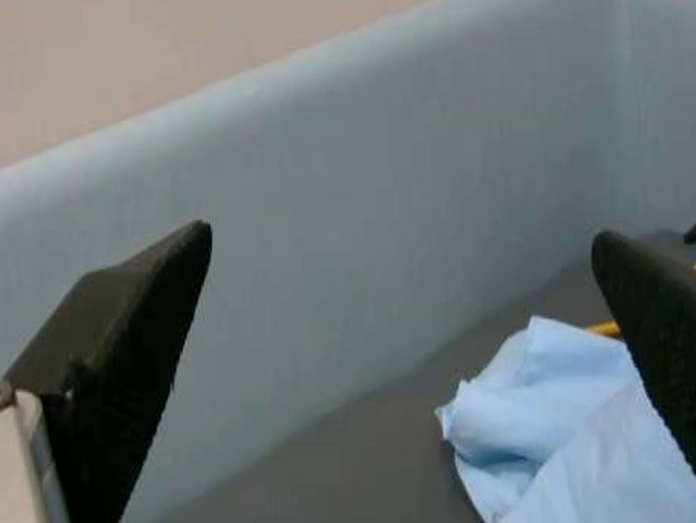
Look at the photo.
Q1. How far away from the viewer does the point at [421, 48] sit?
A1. ~25.8 inches

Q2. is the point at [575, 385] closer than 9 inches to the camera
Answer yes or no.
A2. No

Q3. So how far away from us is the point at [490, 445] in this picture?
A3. ~18.9 inches

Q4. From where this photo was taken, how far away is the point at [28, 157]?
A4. ~24.3 inches

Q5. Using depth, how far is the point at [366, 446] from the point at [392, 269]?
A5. ~7.6 inches

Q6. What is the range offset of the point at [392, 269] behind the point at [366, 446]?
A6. ~4.0 inches

